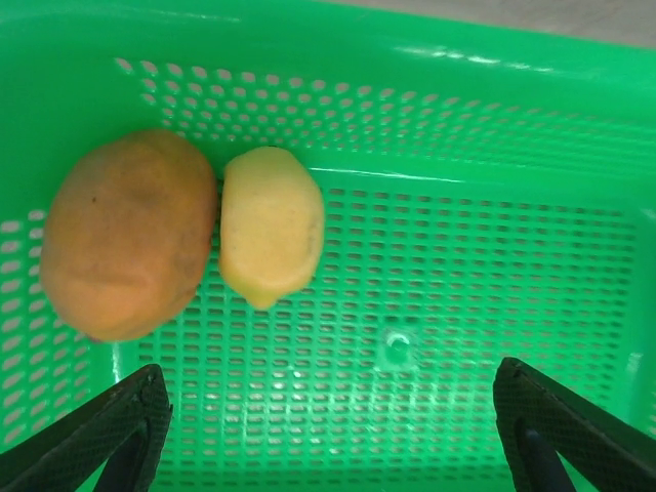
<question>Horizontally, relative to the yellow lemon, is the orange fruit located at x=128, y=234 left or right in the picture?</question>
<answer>Left.</answer>
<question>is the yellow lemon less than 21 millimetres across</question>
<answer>No.</answer>
